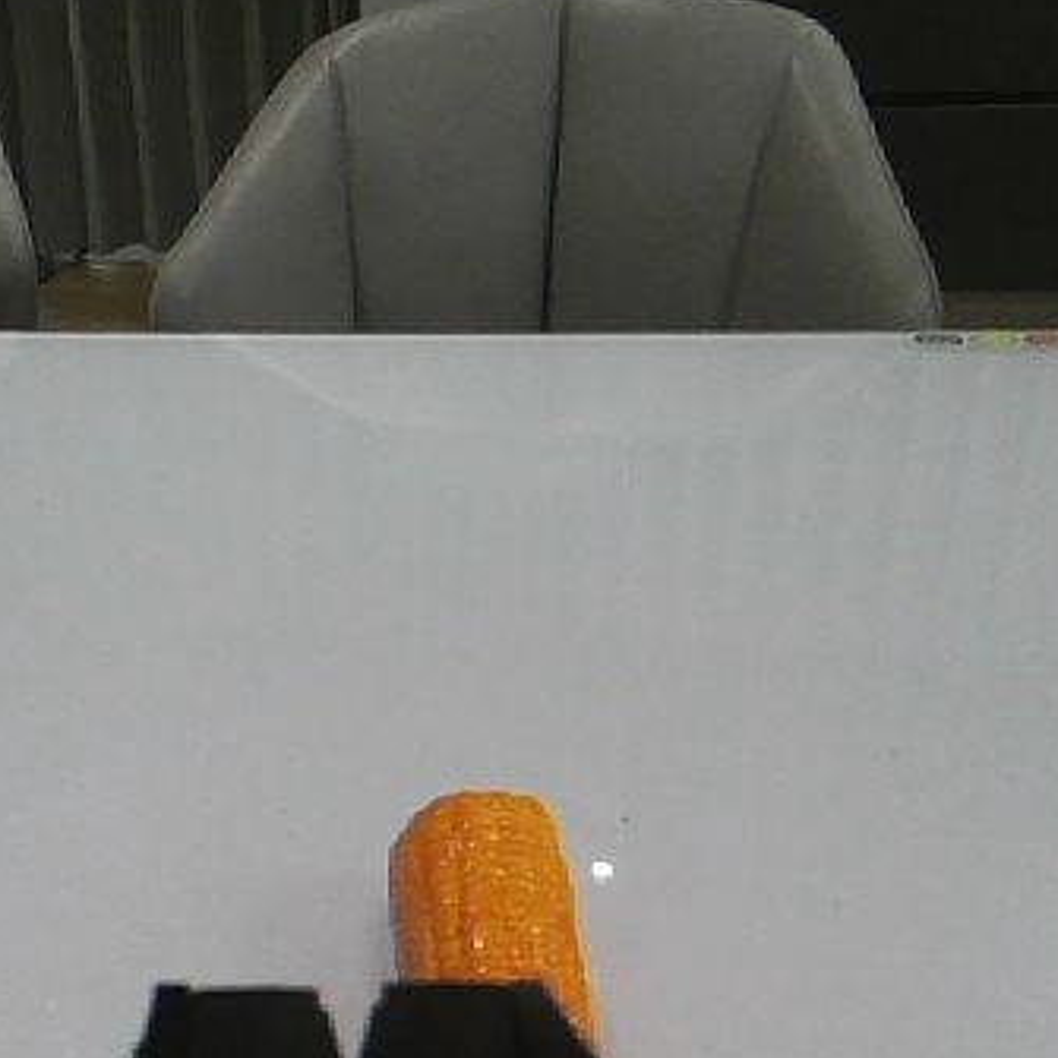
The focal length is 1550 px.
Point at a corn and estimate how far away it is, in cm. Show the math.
Position in the image: (487, 904)
Edges: (392, 931), (577, 910)
Span in the image = √((577 - 392)² + (931 - 910)²) = 186 px
Actual span ≈ 4.3 cm
Depth = focal length × actual span / span in the image = 1550 × 4.3 / 186 = 35.8 cm
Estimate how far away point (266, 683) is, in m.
0.529
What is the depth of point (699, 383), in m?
0.789
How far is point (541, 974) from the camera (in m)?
0.337
